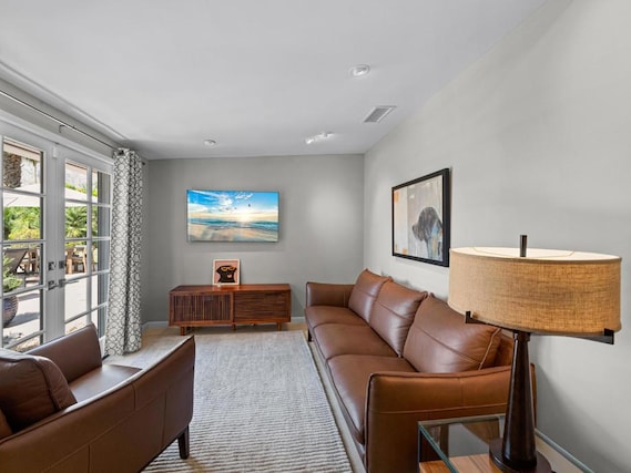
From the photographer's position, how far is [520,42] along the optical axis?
5.67 ft

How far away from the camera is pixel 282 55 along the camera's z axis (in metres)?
1.99

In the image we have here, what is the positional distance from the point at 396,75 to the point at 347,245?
2.70m

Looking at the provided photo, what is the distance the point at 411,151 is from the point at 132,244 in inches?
123

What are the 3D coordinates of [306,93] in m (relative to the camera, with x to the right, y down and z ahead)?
(-0.07, -1.10, 2.52)

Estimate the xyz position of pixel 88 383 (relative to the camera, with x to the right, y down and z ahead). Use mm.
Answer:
(-1323, 857, 1880)

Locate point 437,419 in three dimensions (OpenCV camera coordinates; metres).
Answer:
(0.54, 0.81, 1.47)

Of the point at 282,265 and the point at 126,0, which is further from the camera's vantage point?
the point at 282,265

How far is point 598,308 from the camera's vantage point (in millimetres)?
943

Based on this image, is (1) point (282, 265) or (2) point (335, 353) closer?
(2) point (335, 353)

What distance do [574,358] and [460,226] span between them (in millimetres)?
1059

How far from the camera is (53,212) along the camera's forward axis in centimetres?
272

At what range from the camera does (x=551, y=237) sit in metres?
1.56

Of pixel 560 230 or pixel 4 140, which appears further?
pixel 4 140

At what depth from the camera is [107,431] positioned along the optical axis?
4.23 ft

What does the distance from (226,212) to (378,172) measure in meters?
2.09

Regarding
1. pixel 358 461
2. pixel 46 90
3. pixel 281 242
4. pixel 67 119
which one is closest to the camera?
pixel 358 461

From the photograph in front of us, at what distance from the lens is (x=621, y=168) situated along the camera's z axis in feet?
4.09

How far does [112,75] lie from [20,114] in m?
0.81

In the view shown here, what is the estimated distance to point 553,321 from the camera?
95cm

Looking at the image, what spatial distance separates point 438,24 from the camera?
1.72m

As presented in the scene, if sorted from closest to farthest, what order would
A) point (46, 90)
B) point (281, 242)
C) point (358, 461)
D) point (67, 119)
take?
point (358, 461)
point (46, 90)
point (67, 119)
point (281, 242)

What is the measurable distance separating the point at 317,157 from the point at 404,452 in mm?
3787
